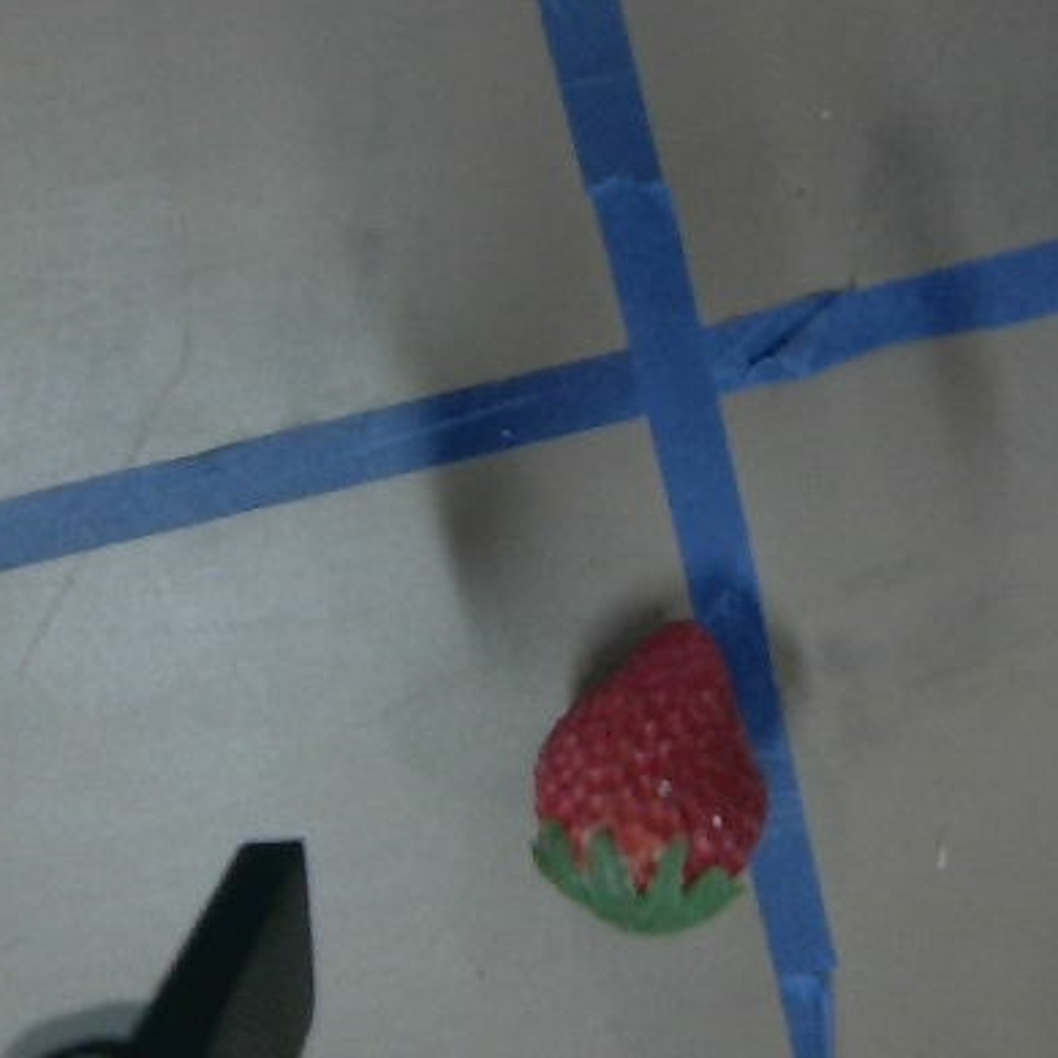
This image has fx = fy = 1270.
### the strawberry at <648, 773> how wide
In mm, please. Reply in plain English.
The estimated width of the strawberry at <648, 773> is 32 mm.

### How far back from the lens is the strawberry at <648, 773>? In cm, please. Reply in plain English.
The z-distance from the camera to the strawberry at <648, 773> is 16.1 cm.

